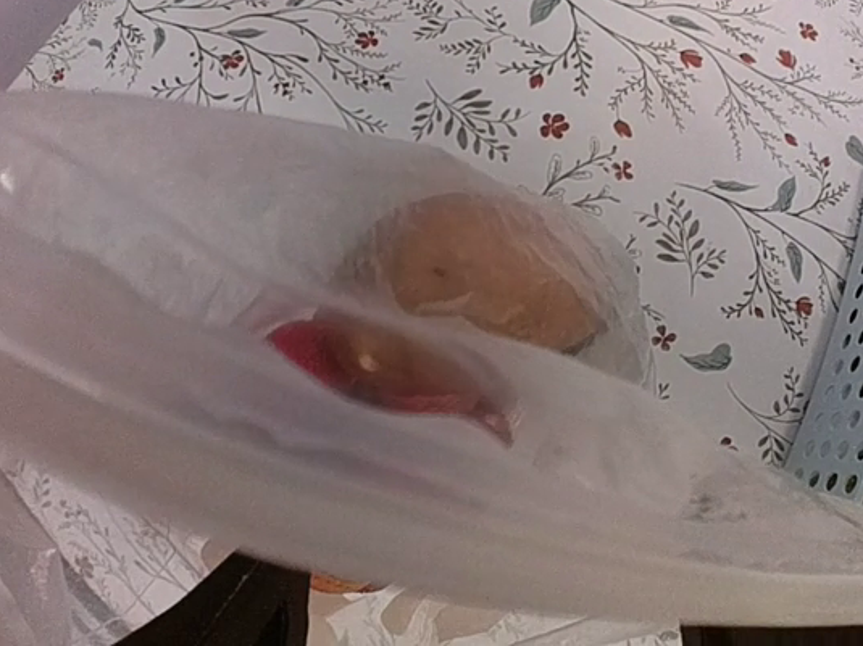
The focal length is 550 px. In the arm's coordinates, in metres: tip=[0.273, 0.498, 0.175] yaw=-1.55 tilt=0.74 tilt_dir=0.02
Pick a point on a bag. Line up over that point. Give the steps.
Bag: pixel (150, 236)
Going straight down, the gripper lands at: (490, 467)
Error right in the image ≈ -0.186 m
Error up in the image ≈ 0.115 m
Image right, in the arm's axes = (cos(yaw), sin(yaw)) = (cos(-1.55), sin(-1.55)) = (0.021, -1.000)
Image up, in the arm's axes = (-sin(yaw), cos(yaw)) = (1.000, 0.021)
Move = error right × image right + error up × image up = -0.186 × (0.021, -1.000) + 0.115 × (1.000, 0.021) = (0.111, 0.188) m
Goal = tip + move = (0.273, 0.498) + (0.111, 0.188) = (0.384, 0.686) m
Length of the move = √(0.111² + 0.188²) = 0.218 m
Lined up to begin with (within 0.02 m)? 0.218 ≥ 0.02, so no
